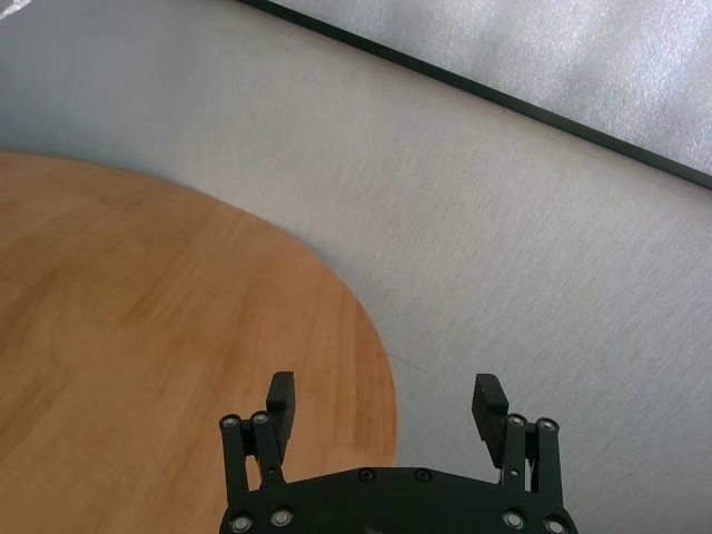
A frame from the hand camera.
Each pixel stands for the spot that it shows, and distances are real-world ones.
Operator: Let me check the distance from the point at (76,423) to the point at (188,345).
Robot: 10.0 centimetres
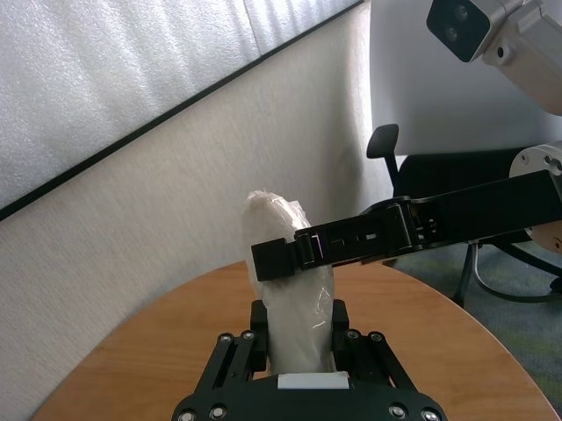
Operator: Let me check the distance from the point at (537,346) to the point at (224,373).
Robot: 134.9 centimetres
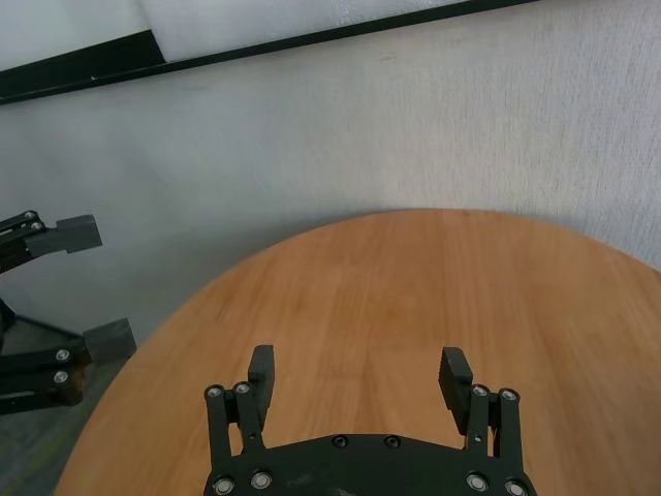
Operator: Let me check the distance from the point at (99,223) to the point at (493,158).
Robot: 93.9 centimetres
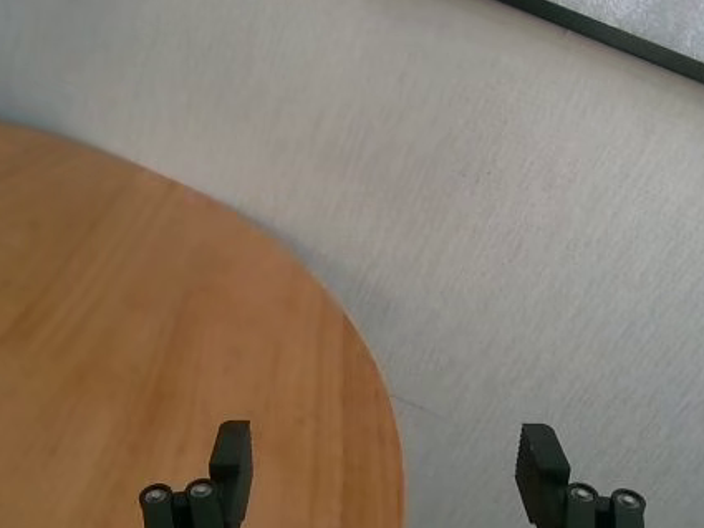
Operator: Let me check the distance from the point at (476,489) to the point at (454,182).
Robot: 31.4 centimetres
